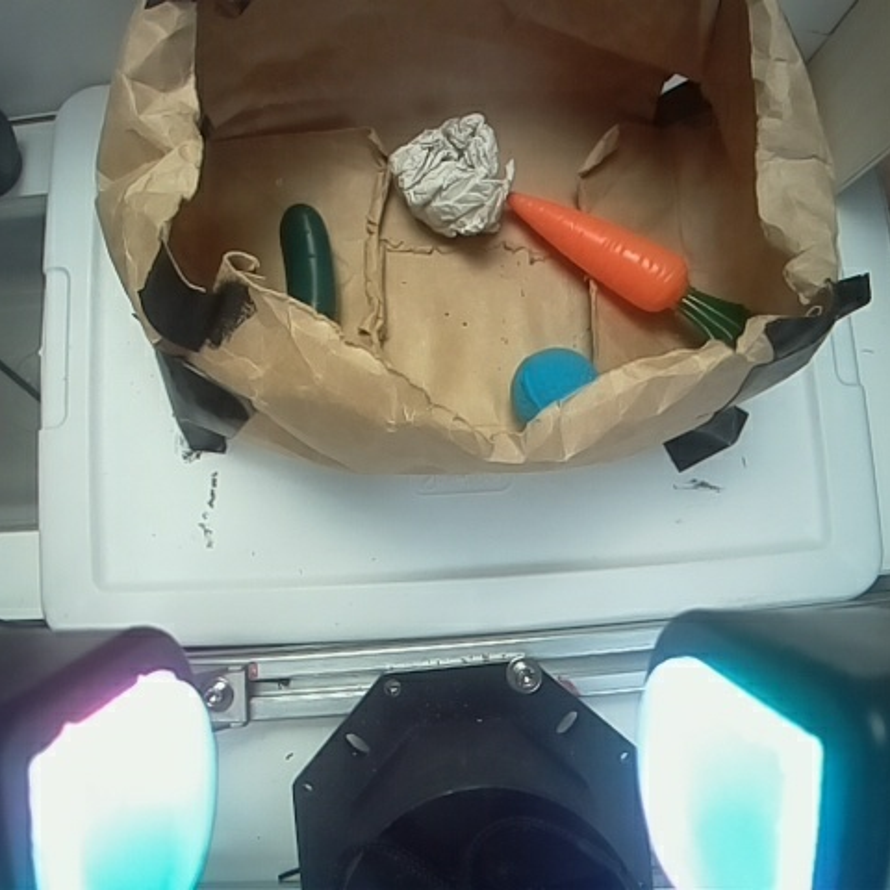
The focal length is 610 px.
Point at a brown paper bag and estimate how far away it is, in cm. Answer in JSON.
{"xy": [251, 110], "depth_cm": 29.5}
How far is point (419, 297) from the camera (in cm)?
29.3
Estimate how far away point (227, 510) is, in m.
0.297
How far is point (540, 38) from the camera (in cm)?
26.5
